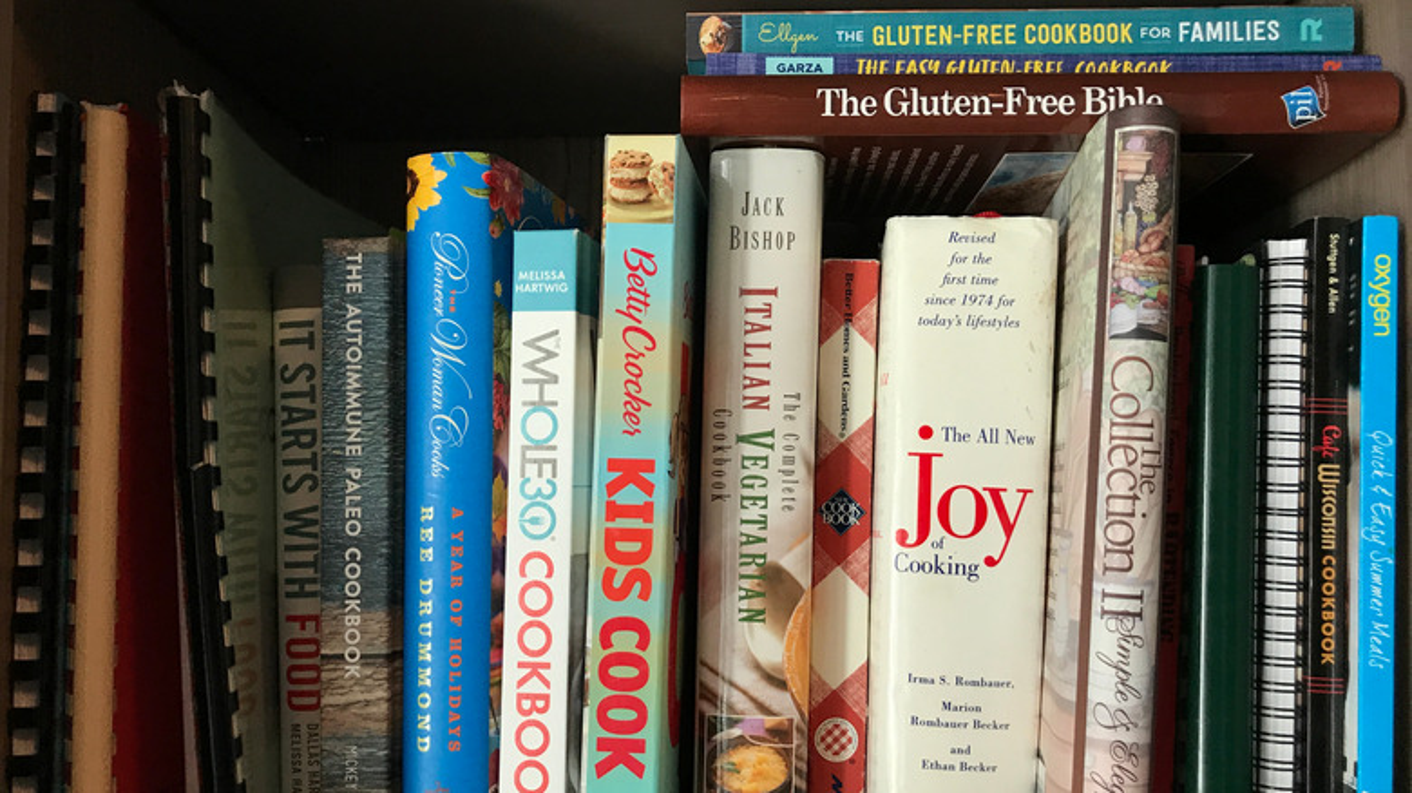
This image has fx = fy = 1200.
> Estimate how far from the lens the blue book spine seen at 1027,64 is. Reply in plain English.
The blue book spine seen at 1027,64 has a depth from the camera of 43.8 centimeters.
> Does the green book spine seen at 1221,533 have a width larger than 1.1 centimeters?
Yes.
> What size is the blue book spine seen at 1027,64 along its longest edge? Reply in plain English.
The longest measurement of the blue book spine seen at 1027,64 is around 24.5 centimeters.
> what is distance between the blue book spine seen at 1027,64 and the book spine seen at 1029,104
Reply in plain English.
The actual distance between the blue book spine seen at 1027,64 and the book spine seen at 1029,104 is close to 3.0 centimeters.
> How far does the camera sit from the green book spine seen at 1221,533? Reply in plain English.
From the look of it, the green book spine seen at 1221,533 is 40.5 centimeters from the camera.
